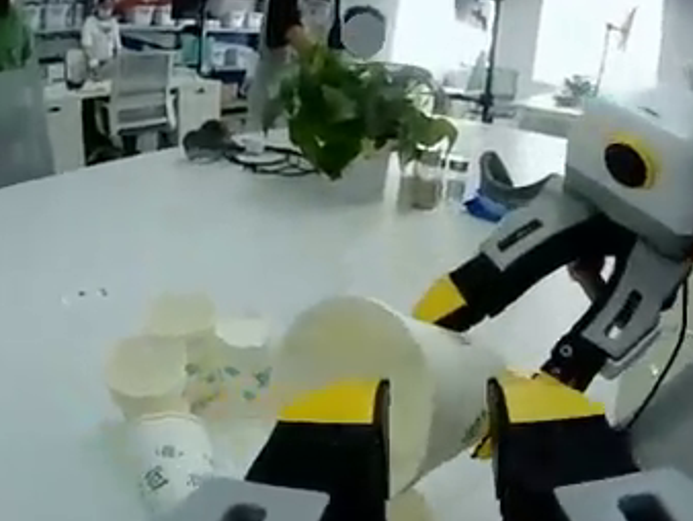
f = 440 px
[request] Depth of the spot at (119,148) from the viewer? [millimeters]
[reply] 2665 millimeters
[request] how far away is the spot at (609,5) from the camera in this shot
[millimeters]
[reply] 3946 millimeters
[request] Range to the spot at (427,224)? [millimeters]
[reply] 805 millimeters
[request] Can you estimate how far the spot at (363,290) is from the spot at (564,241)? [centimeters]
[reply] 40.3 centimeters
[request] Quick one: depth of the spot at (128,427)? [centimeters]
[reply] 27.1 centimeters
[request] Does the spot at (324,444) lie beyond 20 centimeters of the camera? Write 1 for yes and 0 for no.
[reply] 0
